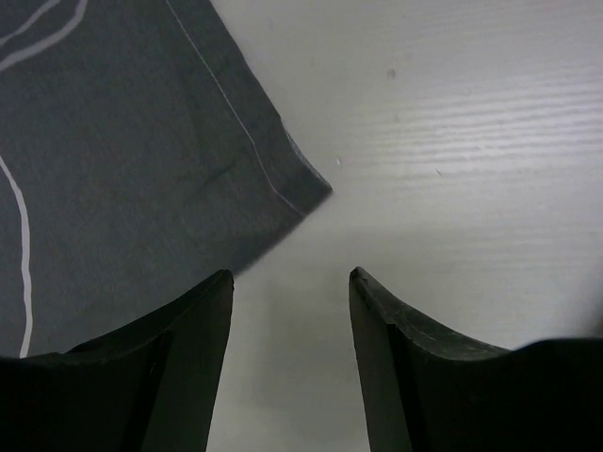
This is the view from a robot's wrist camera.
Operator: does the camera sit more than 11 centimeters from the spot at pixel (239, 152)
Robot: Yes.
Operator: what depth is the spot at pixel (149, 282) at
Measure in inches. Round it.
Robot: 8 inches.
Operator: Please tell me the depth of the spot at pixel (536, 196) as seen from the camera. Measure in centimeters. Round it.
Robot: 16 centimeters.
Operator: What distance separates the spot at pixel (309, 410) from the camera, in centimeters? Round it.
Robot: 19 centimeters.
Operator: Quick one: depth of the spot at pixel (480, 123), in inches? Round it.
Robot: 6 inches.
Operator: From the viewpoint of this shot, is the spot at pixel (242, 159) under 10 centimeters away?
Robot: No.
